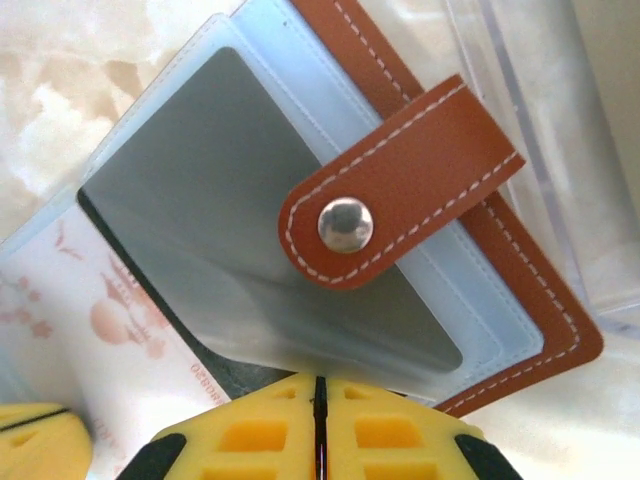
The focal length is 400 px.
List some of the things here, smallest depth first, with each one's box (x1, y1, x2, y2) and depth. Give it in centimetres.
1. brown leather card holder: [279, 0, 603, 416], 6.9 cm
2. clear plastic container: [362, 0, 640, 338], 8.7 cm
3. grey plastic card: [79, 48, 462, 382], 9.0 cm

